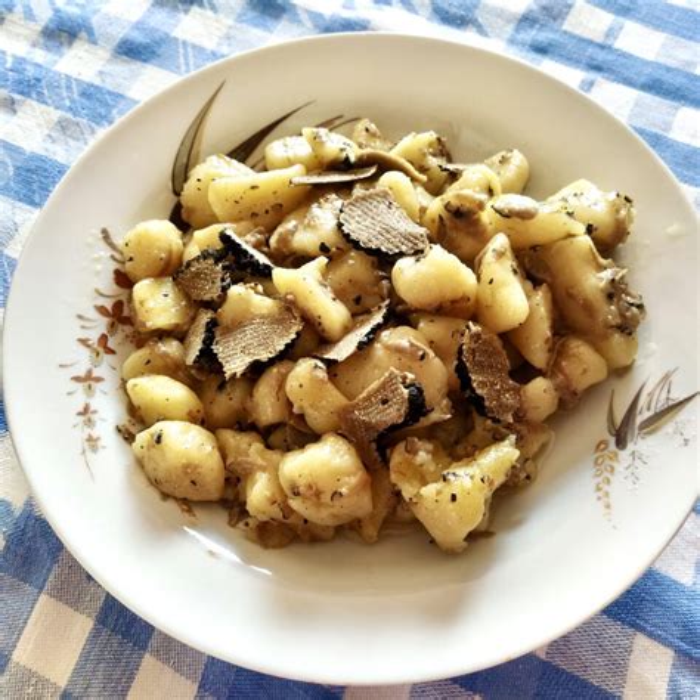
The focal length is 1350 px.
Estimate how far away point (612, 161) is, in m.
0.49
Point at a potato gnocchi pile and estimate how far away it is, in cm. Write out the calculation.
Pixel: (366, 333)
Opposite edges: (127, 386), (623, 275)
Apparent size = sqrt((623 - 127)^2 + (386 - 275)^2) = 508 px
Physical size ≈ 17.2 cm
Distance from the camera = focal length * physical size / apparent size = 1350 * 17.2 / 508 = 45.7 cm
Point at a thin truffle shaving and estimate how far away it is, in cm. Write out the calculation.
Pixel: (486, 374)
Opposite edges: (468, 322), (505, 421)
Apparent size = sqrt((505 - 468)^2 + (421 - 322)^2) = 106 px
Physical size ≈ 3.4 cm
Distance from the camera = focal length * physical size / apparent size = 1350 * 3.4 / 106 = 43.3 cm
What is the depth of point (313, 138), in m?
0.49
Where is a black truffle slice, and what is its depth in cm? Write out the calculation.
Pixel: (383, 412)
Opposite edges: (353, 442), (414, 377)
Apparent size = sqrt((414 - 353)^2 + (442 - 377)^2) = 89 px
Physical size ≈ 2.8 cm
Distance from the camera = focal length * physical size / apparent size = 1350 * 2.8 / 89 = 42.5 cm
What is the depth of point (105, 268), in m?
0.49
